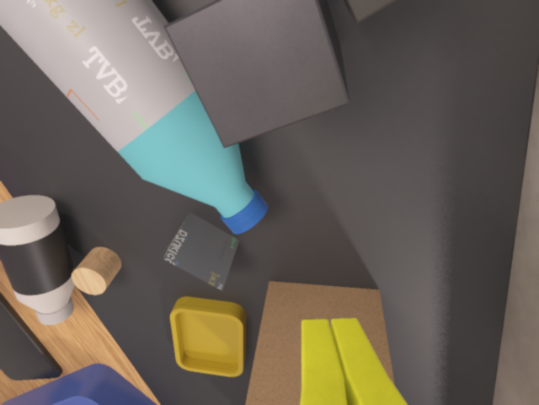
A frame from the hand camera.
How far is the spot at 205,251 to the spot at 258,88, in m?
0.18 meters
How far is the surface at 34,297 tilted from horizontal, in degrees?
16 degrees
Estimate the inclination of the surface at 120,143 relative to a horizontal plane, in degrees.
26 degrees
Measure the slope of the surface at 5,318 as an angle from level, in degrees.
1 degree
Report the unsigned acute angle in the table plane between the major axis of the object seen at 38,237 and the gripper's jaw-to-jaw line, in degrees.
86 degrees
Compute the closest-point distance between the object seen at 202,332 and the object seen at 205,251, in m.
0.03 meters
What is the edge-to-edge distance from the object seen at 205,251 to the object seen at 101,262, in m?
0.05 meters
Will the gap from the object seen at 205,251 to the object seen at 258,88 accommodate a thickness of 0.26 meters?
no
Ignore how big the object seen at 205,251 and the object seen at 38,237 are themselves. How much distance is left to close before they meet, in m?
0.09 meters
